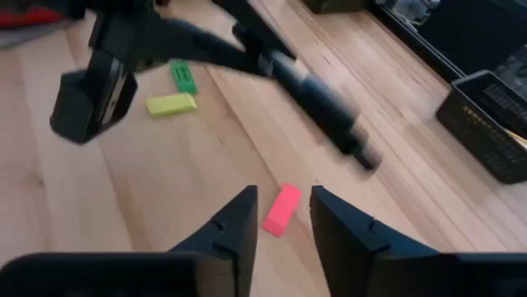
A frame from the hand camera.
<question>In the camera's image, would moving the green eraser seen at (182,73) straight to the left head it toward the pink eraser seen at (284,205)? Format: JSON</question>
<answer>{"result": "no"}</answer>
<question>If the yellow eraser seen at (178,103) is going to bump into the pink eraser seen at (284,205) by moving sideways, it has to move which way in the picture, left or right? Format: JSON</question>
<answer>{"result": "right"}</answer>
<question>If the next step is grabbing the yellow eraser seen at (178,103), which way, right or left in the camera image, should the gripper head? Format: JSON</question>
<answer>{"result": "left"}</answer>
